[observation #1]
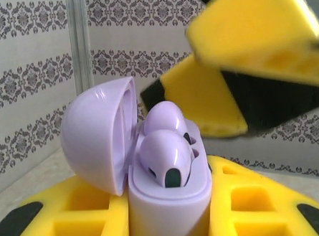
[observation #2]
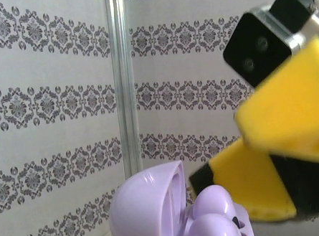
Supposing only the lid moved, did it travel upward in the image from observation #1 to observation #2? no
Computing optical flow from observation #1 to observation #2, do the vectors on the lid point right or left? right
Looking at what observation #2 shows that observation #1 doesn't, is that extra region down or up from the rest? up
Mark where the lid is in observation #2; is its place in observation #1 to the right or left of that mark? left
